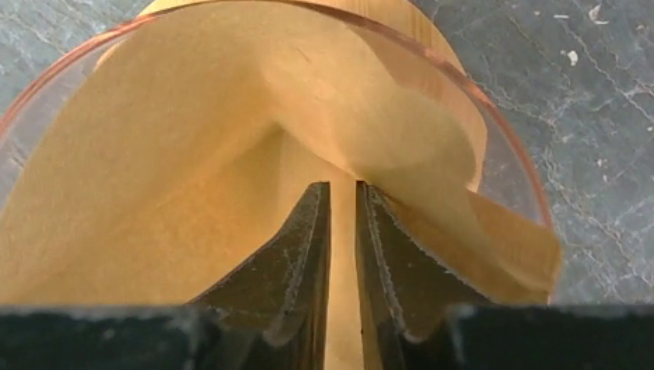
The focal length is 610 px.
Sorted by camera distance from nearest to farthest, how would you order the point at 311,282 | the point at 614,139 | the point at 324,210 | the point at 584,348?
the point at 584,348 → the point at 311,282 → the point at 324,210 → the point at 614,139

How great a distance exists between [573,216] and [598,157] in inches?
1.50

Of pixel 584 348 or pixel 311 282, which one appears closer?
pixel 584 348

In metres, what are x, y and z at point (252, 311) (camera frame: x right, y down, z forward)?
(-0.009, 0.016, 0.079)

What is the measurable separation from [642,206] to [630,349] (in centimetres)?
35.5

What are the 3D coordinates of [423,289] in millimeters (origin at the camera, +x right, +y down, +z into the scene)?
(14, 14, 85)

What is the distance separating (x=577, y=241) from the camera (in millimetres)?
356

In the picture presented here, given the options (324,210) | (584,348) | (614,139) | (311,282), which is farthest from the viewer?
(614,139)

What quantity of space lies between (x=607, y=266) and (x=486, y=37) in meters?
0.162

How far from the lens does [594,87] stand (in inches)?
12.54

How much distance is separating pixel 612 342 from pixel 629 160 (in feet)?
1.117

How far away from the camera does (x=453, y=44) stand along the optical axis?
0.310 m

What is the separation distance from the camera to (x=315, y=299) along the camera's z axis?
0.094 m

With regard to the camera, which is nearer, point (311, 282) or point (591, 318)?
point (591, 318)

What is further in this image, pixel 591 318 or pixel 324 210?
pixel 324 210

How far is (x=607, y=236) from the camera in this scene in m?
0.354

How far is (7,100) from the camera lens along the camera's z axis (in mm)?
326

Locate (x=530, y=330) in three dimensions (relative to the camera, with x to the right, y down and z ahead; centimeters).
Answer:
(1.1, 0.8, 3.4)

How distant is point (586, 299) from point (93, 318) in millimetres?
383

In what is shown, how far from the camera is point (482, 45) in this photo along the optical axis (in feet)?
1.018

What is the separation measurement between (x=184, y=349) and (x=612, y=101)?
0.334 m

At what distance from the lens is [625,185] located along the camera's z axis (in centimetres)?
34.1

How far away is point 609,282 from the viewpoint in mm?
367
